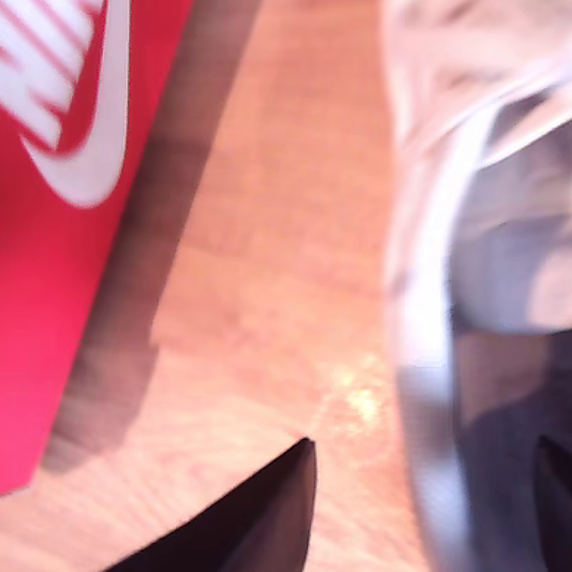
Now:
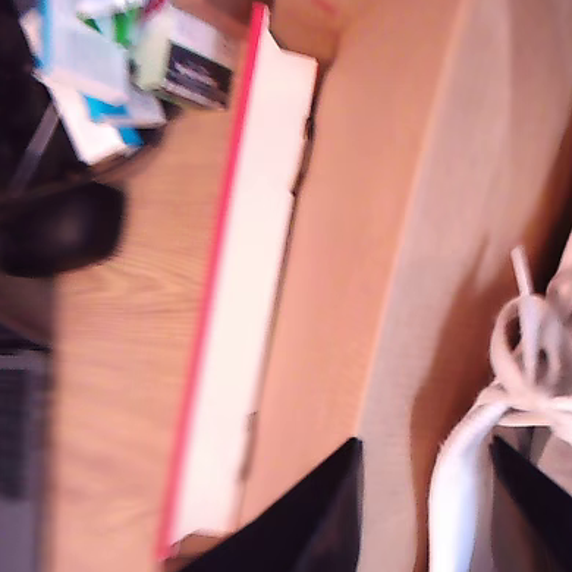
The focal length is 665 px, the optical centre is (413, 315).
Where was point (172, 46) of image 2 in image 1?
out of view
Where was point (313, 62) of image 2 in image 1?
out of view
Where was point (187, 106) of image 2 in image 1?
out of view
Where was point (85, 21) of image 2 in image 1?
out of view
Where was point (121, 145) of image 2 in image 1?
out of view
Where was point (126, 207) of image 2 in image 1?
out of view
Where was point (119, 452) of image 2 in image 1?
out of view
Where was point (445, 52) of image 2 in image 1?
out of view
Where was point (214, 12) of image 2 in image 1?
out of view
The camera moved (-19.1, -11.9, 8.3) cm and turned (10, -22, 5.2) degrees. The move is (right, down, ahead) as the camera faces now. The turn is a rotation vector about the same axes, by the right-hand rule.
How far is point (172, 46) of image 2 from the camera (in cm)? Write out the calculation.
Match in image 1: out of view, so can't triangulate
Estimated depth ≈ 43.1 cm
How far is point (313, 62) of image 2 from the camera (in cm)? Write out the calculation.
Match in image 1: out of view, so can't triangulate
Estimated depth ≈ 39.1 cm
